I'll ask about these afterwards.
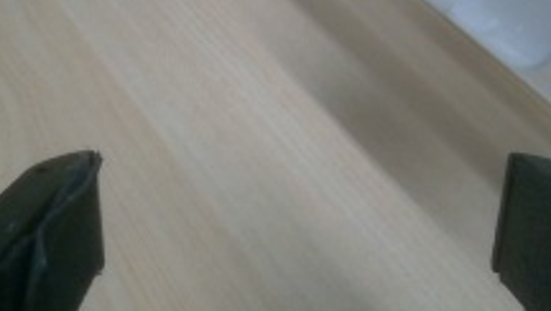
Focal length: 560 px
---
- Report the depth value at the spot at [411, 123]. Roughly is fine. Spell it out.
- Eighteen centimetres.
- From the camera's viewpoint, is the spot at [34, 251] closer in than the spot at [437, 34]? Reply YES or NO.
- YES.
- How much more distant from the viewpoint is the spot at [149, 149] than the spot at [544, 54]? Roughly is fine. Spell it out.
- Five centimetres.
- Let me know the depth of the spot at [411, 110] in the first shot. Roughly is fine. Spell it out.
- Eighteen centimetres.
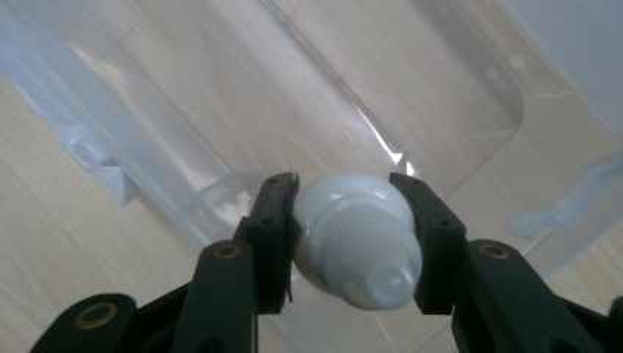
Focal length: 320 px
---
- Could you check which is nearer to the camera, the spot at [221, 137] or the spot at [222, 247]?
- The spot at [222, 247].
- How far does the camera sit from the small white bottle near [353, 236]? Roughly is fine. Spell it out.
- Seven centimetres.
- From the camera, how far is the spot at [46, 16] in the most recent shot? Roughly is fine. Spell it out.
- Twenty centimetres.
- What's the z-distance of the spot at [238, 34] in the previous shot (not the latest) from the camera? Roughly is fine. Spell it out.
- Nineteen centimetres.
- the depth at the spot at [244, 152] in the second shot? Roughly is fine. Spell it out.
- Twenty-one centimetres.
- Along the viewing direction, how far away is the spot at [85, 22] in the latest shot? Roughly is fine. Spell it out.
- Twenty centimetres.
